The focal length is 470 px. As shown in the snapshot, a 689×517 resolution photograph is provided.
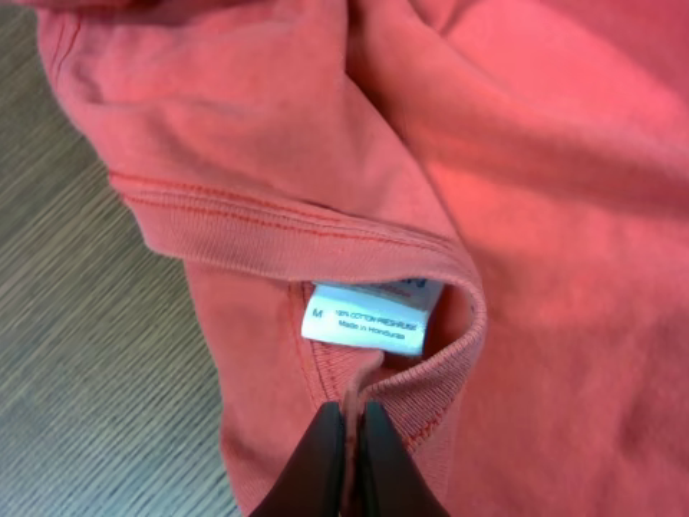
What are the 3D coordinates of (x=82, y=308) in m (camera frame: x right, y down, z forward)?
(-0.087, 0.017, 0.157)

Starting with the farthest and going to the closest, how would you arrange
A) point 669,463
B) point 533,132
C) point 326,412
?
point 533,132
point 669,463
point 326,412

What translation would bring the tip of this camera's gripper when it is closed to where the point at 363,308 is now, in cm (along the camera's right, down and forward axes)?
(0.4, -2.1, 3.0)

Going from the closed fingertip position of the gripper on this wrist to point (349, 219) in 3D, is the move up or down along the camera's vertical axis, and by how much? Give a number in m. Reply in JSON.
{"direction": "up", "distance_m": 0.045}

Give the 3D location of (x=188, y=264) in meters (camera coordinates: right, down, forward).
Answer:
(-0.047, 0.002, 0.142)

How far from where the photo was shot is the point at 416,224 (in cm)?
13.4

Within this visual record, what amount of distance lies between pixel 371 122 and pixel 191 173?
0.181 feet

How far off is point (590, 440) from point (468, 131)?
0.304ft

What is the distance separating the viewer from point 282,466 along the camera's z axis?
122 mm

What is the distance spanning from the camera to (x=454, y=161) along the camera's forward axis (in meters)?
0.14

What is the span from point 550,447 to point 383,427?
65 millimetres

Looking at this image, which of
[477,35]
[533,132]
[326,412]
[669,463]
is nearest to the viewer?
[326,412]

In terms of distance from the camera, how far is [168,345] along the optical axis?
14.8cm

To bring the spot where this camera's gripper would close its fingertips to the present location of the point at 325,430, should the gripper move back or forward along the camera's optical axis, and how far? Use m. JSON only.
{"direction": "back", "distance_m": 0.017}

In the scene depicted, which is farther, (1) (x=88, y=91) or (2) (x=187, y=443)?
(1) (x=88, y=91)

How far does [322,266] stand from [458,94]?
0.07 metres

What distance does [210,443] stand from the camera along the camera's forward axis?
13.6cm

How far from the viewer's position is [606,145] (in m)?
0.13

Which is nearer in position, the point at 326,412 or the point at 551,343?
the point at 326,412

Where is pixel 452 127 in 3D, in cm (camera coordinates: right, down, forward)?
(3.3, -4.0, 14.2)

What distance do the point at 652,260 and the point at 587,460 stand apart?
0.06 meters

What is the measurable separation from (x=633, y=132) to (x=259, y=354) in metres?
0.13

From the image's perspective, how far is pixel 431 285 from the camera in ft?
0.43

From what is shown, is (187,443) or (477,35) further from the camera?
(477,35)

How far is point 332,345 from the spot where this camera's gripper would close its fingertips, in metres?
0.03

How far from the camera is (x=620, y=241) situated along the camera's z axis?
0.432 ft

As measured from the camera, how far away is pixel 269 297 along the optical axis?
0.441 ft
